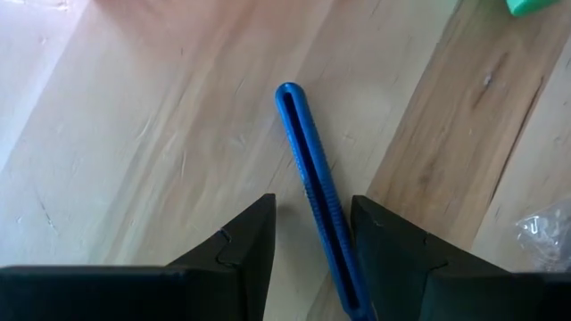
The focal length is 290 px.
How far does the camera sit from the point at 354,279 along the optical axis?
103 mm

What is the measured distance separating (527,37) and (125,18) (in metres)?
0.16

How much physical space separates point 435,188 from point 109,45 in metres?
0.14

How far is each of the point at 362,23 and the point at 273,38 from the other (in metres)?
0.04

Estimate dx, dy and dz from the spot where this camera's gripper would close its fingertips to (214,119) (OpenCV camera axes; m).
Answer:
(-0.038, -0.036, 0.001)

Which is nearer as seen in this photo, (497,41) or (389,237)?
(389,237)

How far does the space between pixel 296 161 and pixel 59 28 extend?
10.9cm

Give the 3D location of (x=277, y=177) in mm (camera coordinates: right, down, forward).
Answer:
(-4, 6, 109)

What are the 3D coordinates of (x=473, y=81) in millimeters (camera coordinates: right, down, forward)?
(70, -31, 108)

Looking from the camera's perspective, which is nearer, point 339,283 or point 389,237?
point 389,237

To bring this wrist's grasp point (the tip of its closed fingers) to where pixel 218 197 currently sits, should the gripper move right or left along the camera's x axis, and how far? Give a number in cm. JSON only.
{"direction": "left", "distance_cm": 3.6}

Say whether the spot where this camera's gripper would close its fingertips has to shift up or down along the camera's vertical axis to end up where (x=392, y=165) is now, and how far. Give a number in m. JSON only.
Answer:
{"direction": "up", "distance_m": 0.018}

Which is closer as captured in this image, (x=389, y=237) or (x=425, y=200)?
(x=389, y=237)

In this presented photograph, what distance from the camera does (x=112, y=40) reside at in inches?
4.48

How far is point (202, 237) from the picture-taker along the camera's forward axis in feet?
0.36

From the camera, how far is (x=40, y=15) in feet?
0.38

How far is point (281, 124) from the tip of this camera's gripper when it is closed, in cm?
3.6

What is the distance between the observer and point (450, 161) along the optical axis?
4.22 inches

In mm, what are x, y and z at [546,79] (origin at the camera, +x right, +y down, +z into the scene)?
(97, -31, 107)

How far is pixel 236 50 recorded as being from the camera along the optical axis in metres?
0.11

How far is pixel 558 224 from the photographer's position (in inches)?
4.10

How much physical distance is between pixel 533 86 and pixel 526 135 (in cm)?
1.9

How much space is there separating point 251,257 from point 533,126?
11.4cm

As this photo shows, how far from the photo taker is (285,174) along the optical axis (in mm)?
109

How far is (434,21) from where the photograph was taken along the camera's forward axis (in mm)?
109
